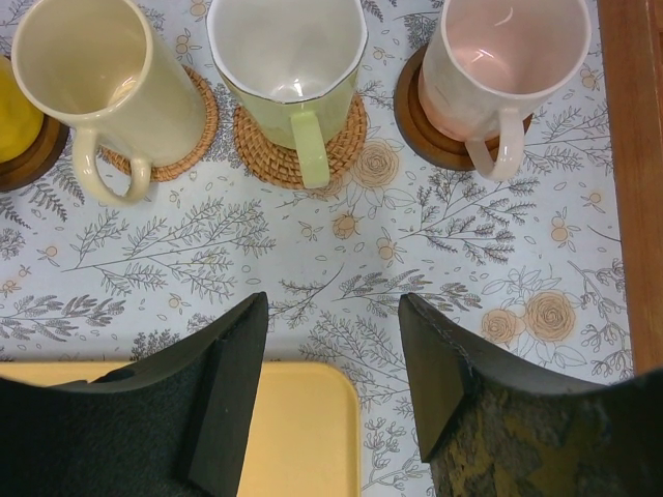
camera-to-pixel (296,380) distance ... 30.6 centimeters.
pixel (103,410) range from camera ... 4.8 centimeters.
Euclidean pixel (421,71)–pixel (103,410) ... 30.7 centimeters.
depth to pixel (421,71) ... 29.8 centimeters.
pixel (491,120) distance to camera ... 25.9 centimeters.
